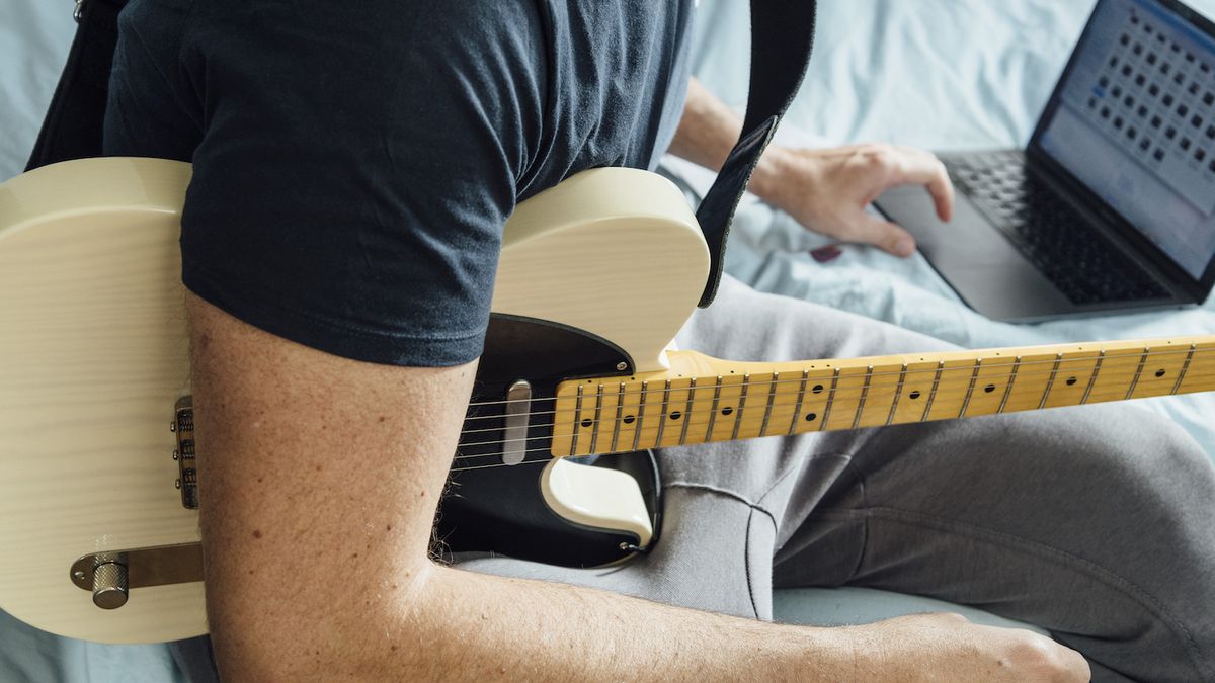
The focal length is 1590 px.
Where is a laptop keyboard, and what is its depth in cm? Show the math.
Pixel: (1050, 233)
Opposite edges: (950, 159), (1159, 297)
Size in pixels = √((1159 - 950)² + (297 - 159)²) = 250 px
Actual size ≈ 23.0 cm
Depth = focal length × actual size / size in pixels = 1590 × 23.0 / 250 = 146.3 cm
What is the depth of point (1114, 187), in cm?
145.9
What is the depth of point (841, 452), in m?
1.098
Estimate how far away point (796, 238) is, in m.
1.398
